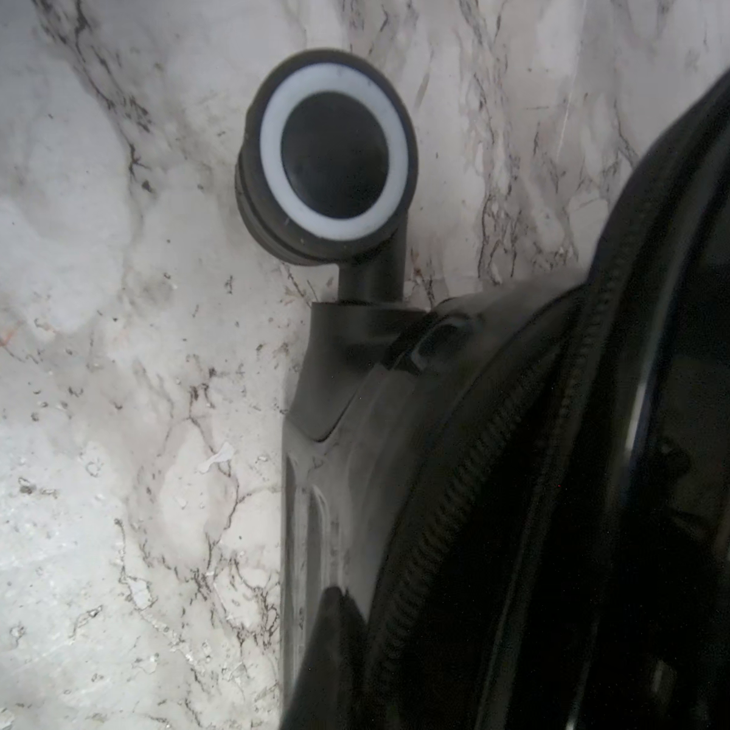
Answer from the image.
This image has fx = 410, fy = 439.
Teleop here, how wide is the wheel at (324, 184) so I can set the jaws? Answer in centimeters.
Roughly 5.3 cm.
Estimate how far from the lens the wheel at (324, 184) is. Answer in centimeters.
Roughly 12.2 cm.
